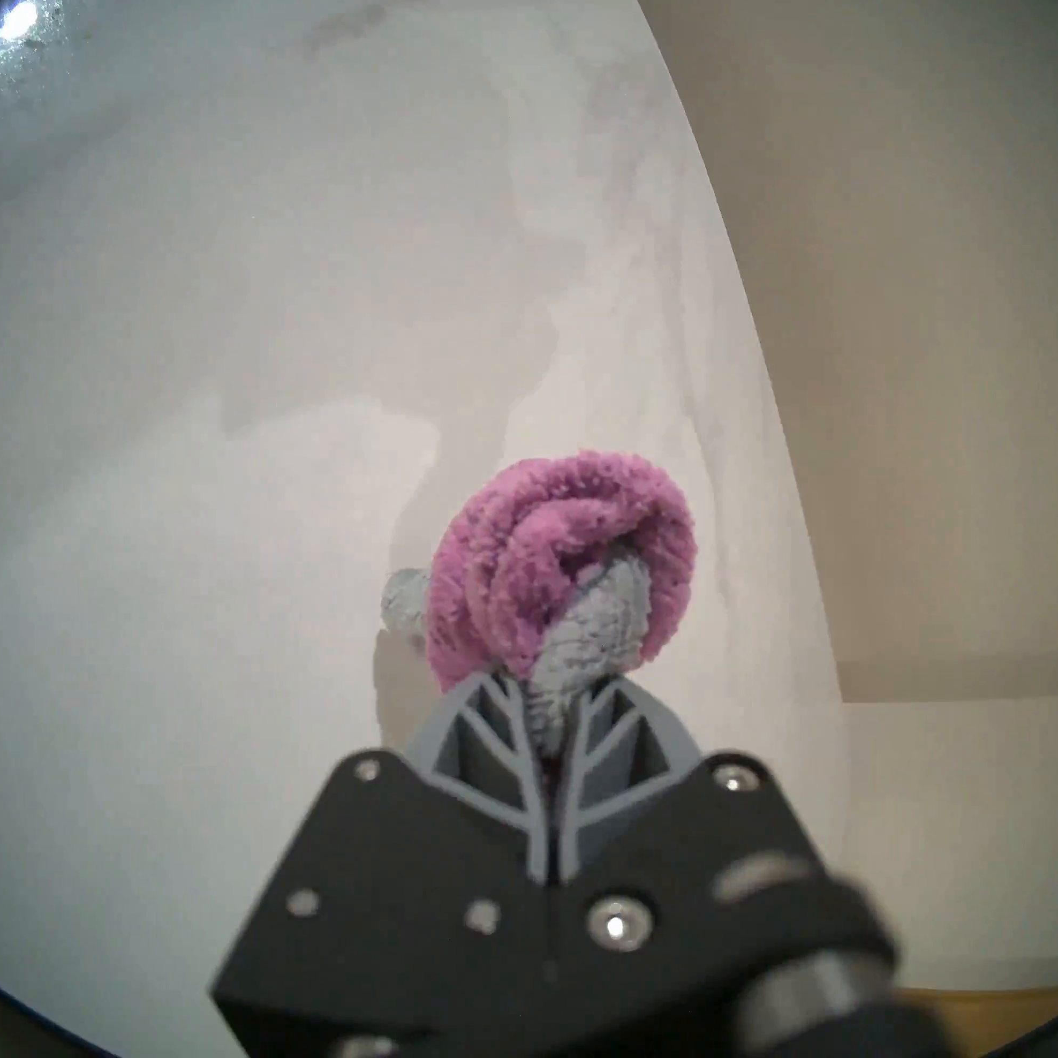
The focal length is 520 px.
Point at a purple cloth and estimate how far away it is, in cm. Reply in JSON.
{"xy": [513, 554], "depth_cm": 10.1}
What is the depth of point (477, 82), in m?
0.28
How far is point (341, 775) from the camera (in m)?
0.07
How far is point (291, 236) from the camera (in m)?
0.18
